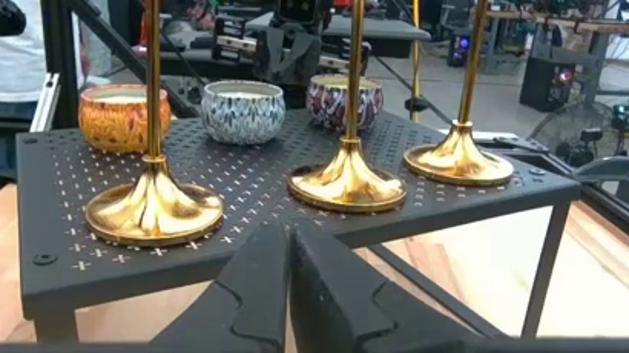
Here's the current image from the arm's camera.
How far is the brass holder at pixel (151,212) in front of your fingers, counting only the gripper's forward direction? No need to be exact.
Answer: Something like 11 centimetres.
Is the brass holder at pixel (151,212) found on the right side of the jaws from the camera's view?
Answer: no
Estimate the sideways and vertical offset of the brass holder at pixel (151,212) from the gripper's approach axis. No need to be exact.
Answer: The gripper should go 5 centimetres left and 5 centimetres down.
